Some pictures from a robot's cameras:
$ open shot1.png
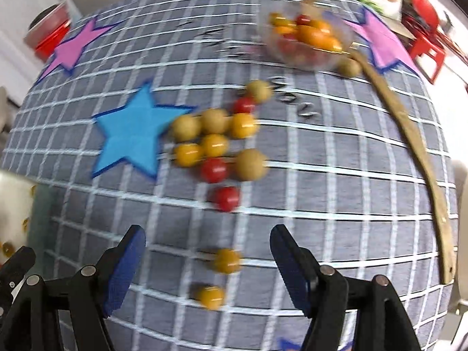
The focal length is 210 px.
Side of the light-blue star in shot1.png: left.
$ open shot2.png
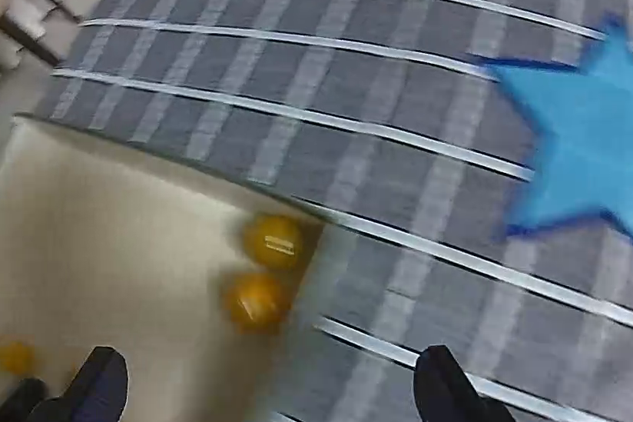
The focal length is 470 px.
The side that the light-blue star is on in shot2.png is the right.
